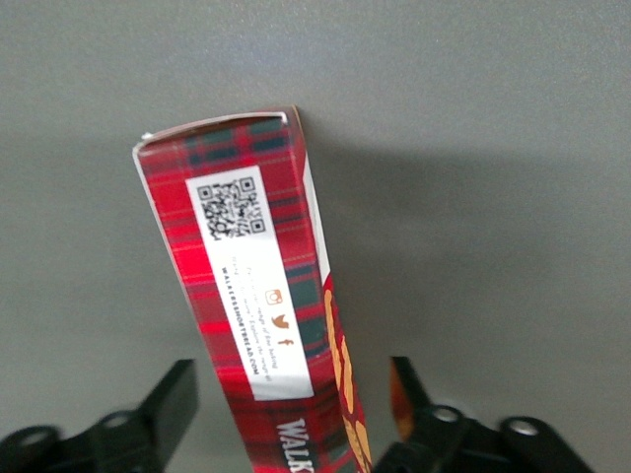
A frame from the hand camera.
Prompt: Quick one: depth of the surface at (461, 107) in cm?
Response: That's 18.5 centimetres.

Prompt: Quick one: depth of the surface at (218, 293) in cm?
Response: That's 11.2 centimetres.

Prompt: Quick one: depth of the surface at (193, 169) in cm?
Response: That's 9.9 centimetres.

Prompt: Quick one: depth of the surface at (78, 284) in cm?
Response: That's 22.4 centimetres.

